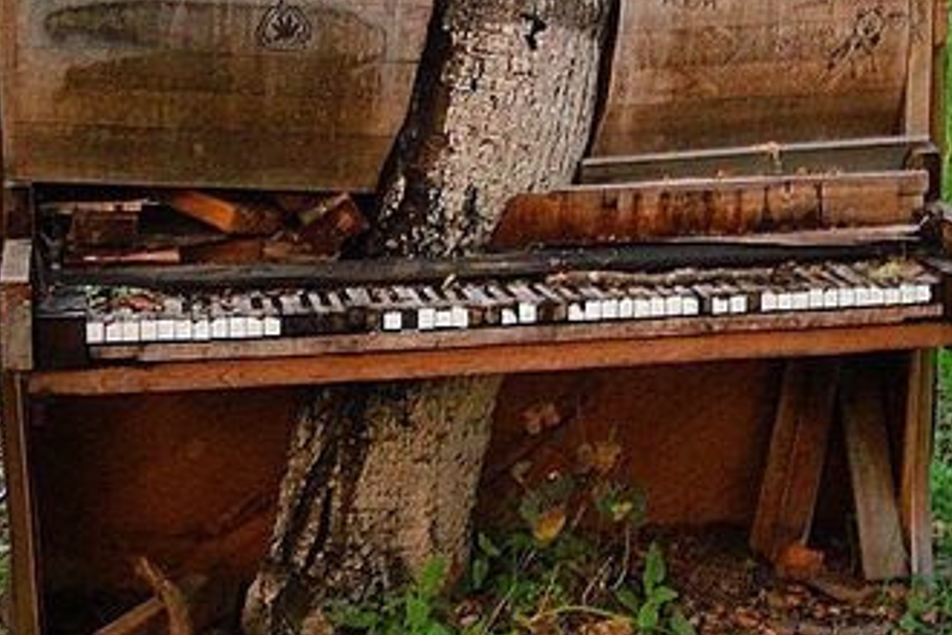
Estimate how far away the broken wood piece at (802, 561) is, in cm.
470.9
